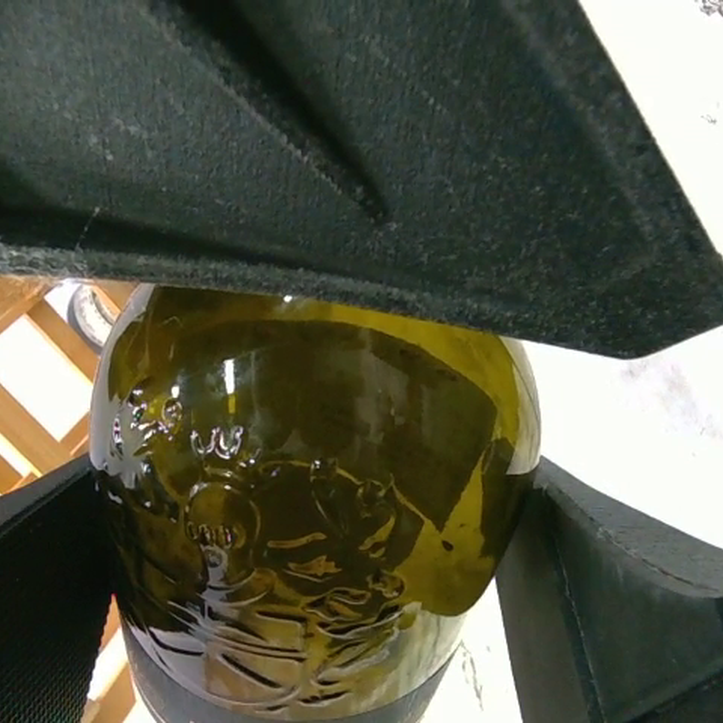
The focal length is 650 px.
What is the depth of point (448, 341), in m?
0.092
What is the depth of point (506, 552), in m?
0.124
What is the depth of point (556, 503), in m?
0.103
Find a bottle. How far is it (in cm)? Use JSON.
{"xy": [314, 428], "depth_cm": 8.8}
